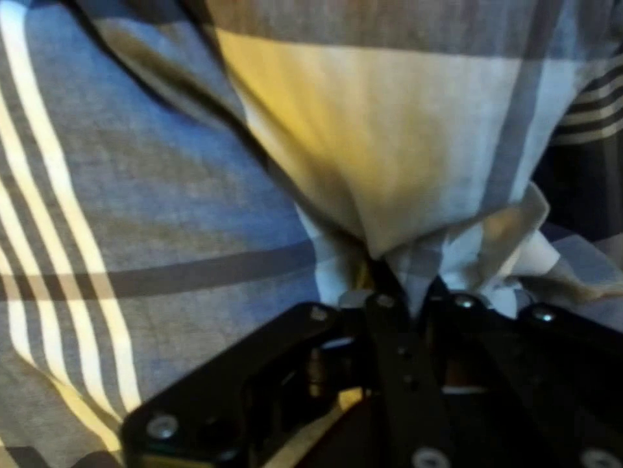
Between pixel 329,308 and pixel 439,392, the one closer to the camera is pixel 439,392.
The distance between the lens and pixel 237,398 is 9.2 cm.
Going straight from pixel 422,264 to pixel 287,351 covers 4.6 cm.
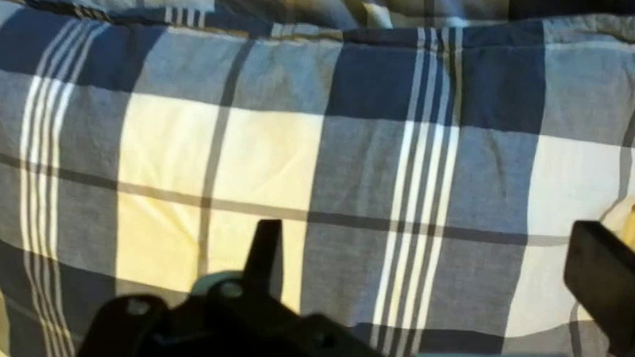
The distance between the lens and the pillow at 224,155 is 39.8 cm.
Going straight from the pillow at 224,155 to pixel 551,281 covers 26.0 cm.
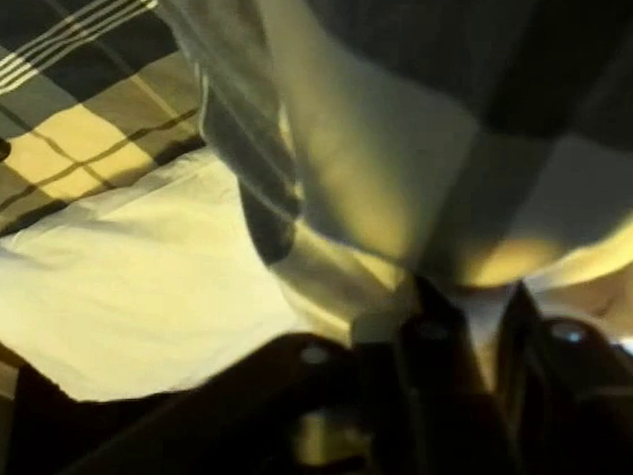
The distance between the lens and pixel 103,77 is 92.4 cm.
Going straight from pixel 148,39 to pixel 391,327 covers 80.8 cm.
